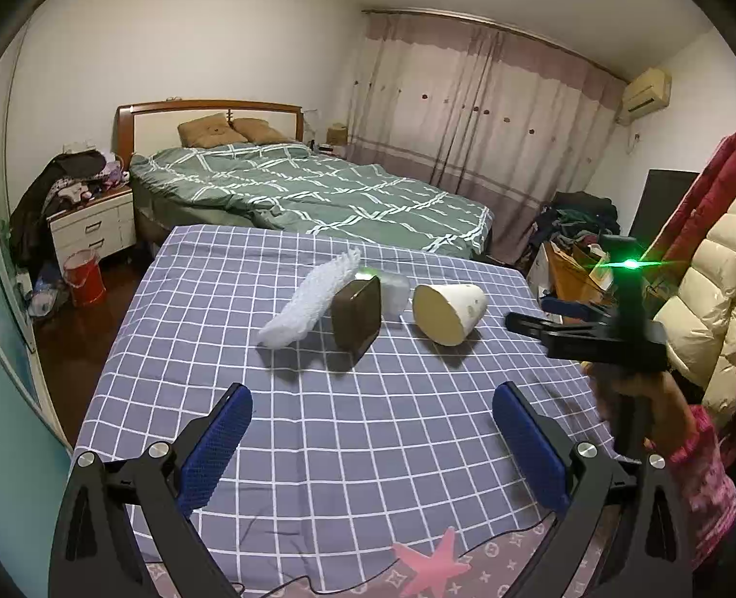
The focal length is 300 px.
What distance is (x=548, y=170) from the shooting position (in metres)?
2.311

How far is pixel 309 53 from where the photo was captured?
2224 mm

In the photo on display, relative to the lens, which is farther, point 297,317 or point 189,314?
point 189,314

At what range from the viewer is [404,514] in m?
0.169

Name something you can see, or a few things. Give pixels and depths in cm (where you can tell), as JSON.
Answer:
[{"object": "brown square container", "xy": [356, 319], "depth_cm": 27.8}, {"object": "nightstand", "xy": [94, 224]}, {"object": "green quilt", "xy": [323, 191]}, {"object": "white paper cup", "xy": [450, 312], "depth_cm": 32.0}, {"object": "green band", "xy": [393, 290]}, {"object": "red bucket", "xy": [85, 277]}]

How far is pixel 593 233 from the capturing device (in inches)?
67.09

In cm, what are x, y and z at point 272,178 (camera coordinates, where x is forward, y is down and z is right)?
(147.3, -65.7, -52.2)

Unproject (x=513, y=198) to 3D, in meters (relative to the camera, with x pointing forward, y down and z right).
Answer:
(2.558, -0.991, 1.422)

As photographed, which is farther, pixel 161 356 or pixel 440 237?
pixel 440 237

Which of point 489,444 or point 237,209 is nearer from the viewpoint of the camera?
point 489,444

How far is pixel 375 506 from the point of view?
17.1 cm

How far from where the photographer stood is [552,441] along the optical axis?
0.067m

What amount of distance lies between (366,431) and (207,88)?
2563 mm

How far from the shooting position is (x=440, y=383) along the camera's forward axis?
290mm

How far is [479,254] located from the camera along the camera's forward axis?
1317 mm

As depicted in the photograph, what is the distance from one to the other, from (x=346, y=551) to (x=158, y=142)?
232.8 centimetres

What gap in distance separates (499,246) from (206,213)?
264.0 cm

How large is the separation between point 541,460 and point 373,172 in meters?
2.271
